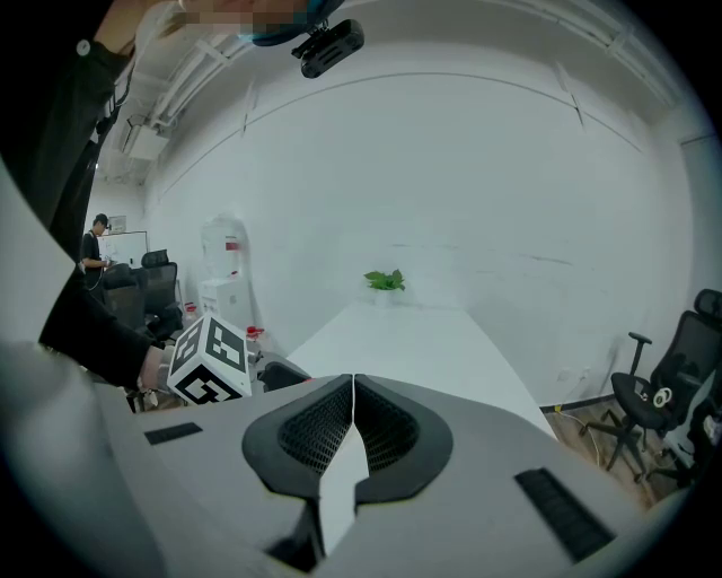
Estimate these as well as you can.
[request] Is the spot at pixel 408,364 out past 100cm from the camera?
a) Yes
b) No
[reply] b
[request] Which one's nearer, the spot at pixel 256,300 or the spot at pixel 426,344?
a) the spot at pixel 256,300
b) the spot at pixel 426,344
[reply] b
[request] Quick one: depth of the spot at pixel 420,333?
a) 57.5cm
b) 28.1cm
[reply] a
